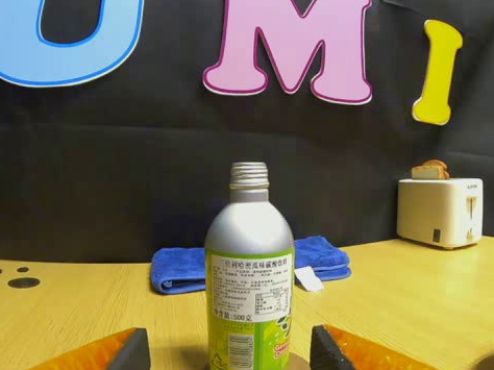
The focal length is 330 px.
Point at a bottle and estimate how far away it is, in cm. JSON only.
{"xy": [250, 239], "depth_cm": 18.6}
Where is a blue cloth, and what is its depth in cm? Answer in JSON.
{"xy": [175, 263], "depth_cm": 48.1}
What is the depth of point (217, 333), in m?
0.196
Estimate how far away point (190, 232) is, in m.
0.548
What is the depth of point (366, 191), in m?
0.634
